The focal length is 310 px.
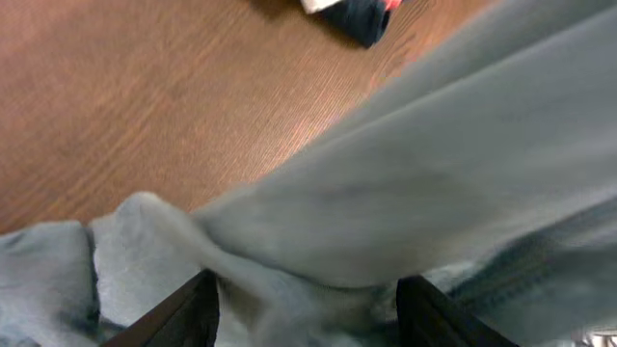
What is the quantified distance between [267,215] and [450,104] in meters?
0.055

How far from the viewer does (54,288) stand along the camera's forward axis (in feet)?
0.459

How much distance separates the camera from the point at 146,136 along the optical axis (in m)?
0.247

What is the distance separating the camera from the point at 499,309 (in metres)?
0.085

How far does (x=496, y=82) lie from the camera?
0.062m

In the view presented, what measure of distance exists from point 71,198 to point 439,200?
9.60 inches

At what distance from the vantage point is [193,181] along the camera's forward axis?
0.254 metres

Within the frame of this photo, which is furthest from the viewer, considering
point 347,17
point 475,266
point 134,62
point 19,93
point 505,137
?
point 347,17

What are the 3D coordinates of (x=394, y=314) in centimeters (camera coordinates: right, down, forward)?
(2.6, 4.3, 9.6)

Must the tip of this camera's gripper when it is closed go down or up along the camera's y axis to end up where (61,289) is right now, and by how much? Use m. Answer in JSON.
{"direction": "down", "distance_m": 0.019}

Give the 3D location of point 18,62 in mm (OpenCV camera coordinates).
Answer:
(-208, -80, 222)

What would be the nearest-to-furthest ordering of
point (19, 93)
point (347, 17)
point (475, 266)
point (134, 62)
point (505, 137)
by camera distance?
point (505, 137) < point (475, 266) < point (19, 93) < point (134, 62) < point (347, 17)

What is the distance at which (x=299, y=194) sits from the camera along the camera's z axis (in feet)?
0.276

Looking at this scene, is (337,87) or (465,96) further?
(337,87)

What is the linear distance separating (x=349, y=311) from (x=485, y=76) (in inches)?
2.83

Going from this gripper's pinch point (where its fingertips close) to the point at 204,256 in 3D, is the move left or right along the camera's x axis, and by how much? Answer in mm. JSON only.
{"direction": "left", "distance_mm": 31}

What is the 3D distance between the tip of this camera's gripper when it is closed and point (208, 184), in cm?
18.5

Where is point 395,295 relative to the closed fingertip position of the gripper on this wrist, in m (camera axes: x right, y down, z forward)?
(0.027, 0.003, 0.000)

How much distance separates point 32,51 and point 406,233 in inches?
11.47

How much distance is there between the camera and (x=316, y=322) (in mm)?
90

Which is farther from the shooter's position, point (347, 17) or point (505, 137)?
point (347, 17)

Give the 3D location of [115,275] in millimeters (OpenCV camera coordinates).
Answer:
(-82, 43, 132)

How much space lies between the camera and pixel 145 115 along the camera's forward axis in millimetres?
250

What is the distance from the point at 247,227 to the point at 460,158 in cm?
6.1

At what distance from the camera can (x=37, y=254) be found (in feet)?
0.521

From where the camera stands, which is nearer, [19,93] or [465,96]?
[465,96]
